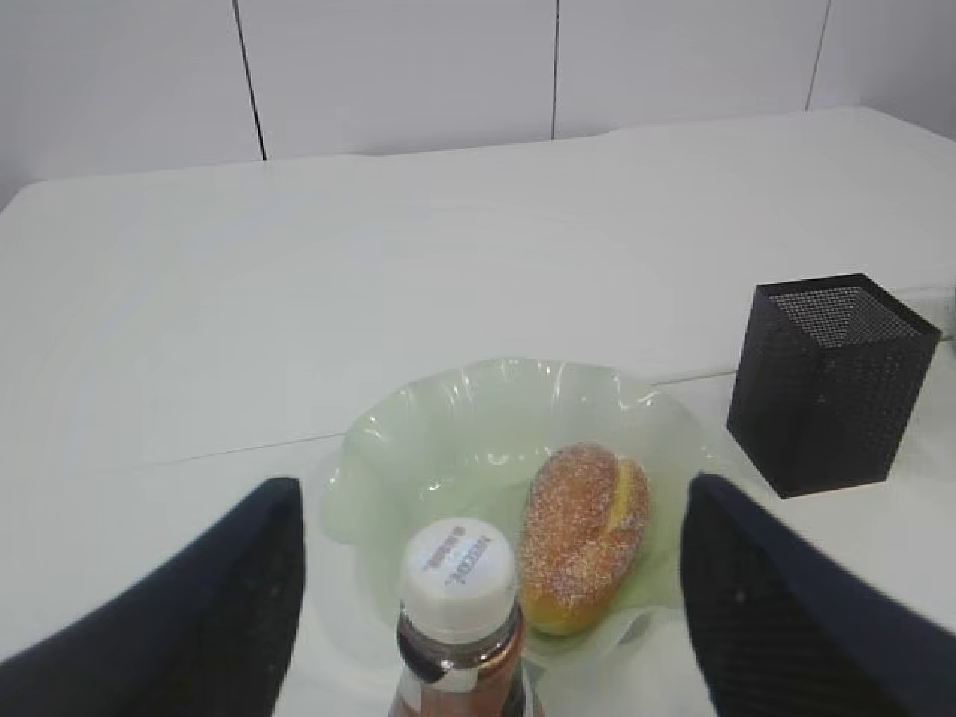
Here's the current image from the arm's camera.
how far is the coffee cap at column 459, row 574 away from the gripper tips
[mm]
83 millimeters
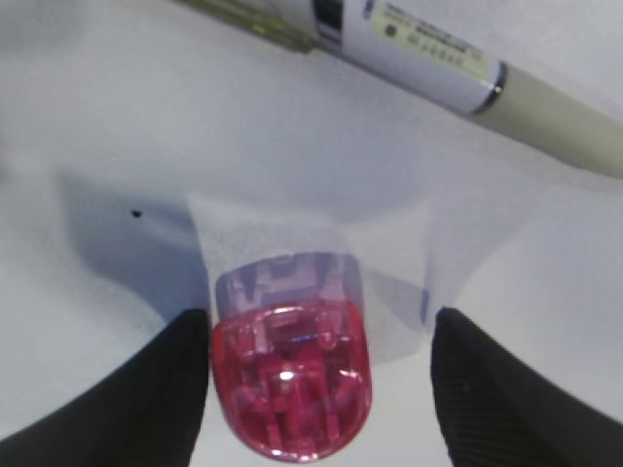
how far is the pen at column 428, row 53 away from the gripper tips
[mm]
72 millimeters
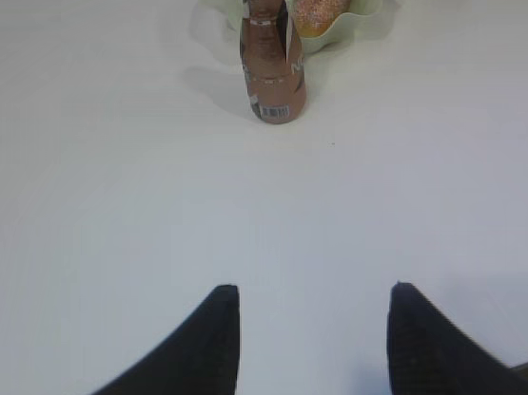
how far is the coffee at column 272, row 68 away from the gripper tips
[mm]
326 millimeters
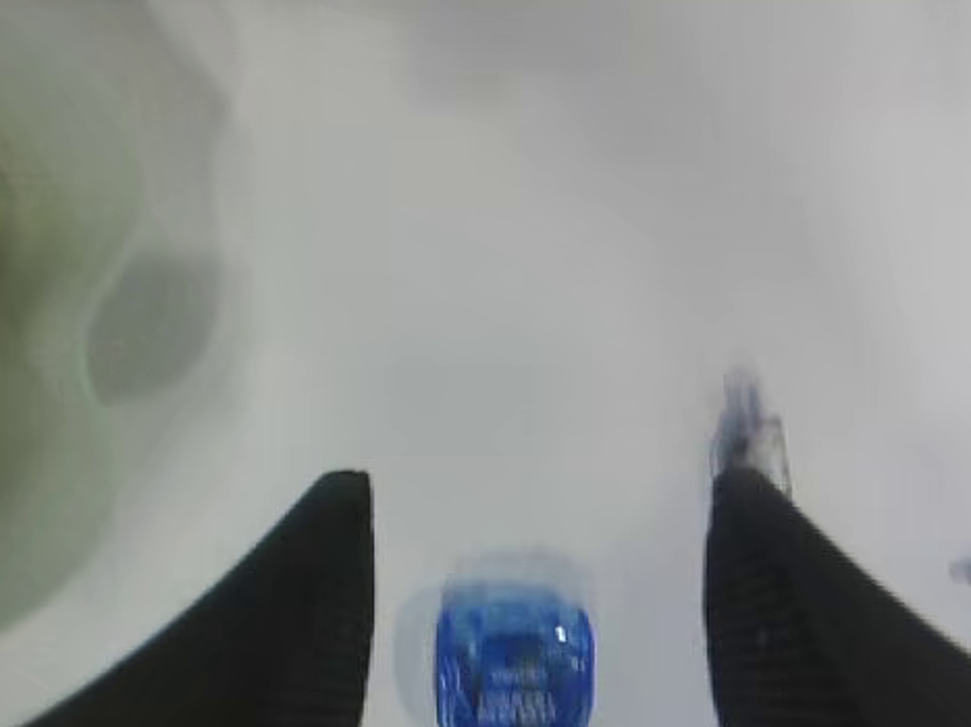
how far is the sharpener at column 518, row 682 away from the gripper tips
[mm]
121 millimeters
